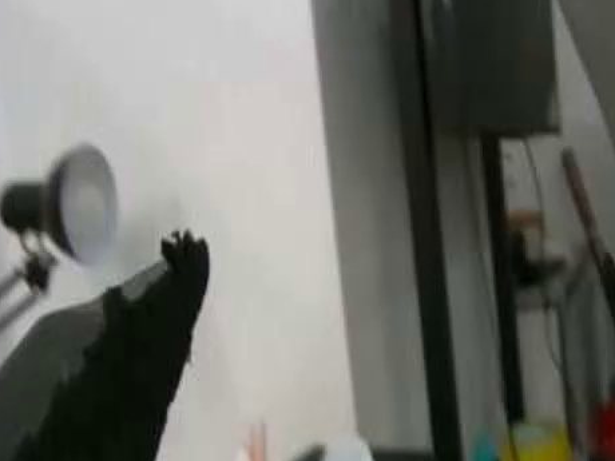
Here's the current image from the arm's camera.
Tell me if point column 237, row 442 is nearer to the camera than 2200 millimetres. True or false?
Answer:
True
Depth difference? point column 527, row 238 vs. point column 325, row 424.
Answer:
1314 millimetres
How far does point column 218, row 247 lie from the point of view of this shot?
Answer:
1065 millimetres
